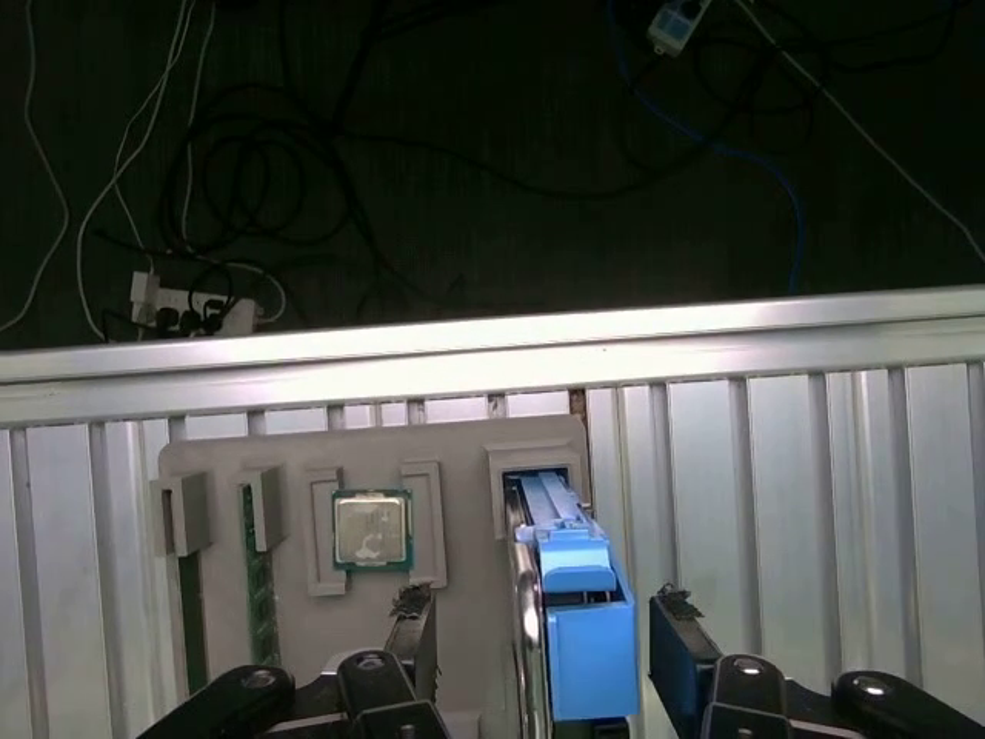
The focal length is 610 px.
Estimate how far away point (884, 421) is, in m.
0.30
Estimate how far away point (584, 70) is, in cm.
110.3
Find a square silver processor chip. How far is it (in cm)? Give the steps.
Pixel: (371, 527)
Opposite edges: (334, 529), (410, 529)
Apparent span = 410 - 334 = 76 px
Physical span ≈ 3.5 cm
Depth = focal length × physical span / apparent span = 610 × 3.5 / 76 = 28.1 cm
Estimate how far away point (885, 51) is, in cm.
110.5
